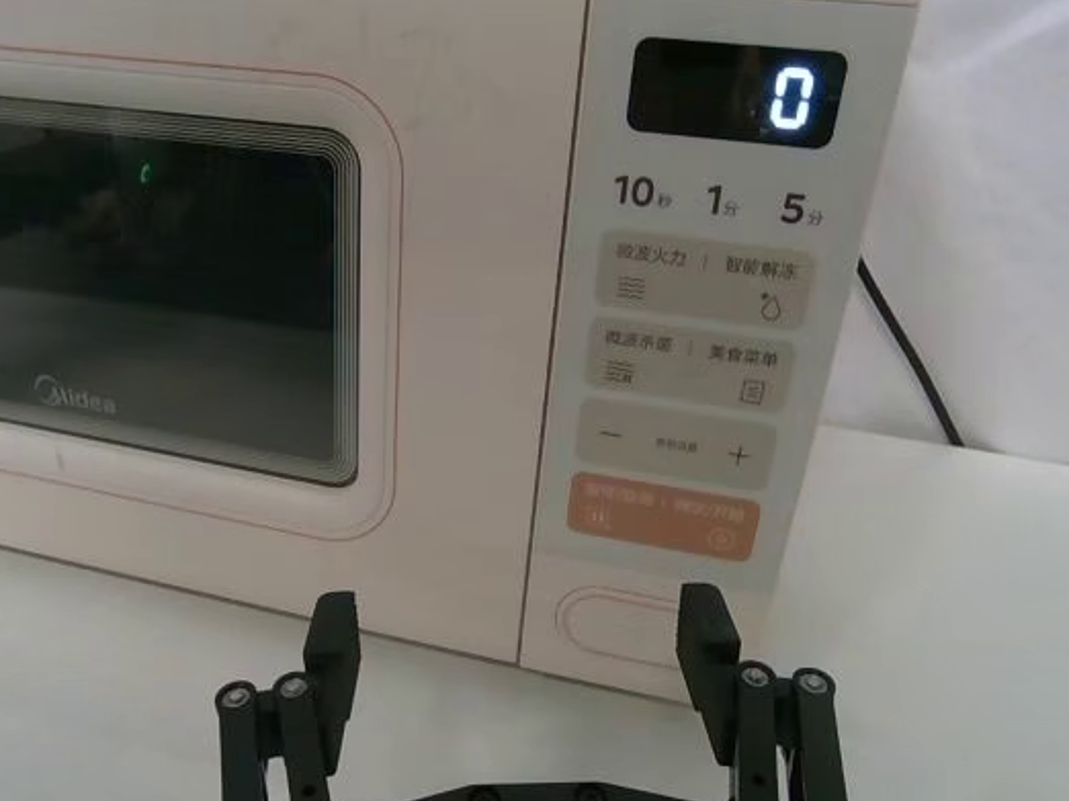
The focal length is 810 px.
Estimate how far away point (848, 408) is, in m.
0.535
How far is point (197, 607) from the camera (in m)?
0.330
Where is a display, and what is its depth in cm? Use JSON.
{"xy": [734, 93], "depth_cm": 20.8}
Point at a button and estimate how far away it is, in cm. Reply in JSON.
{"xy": [629, 437], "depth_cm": 25.0}
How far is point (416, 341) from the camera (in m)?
0.256
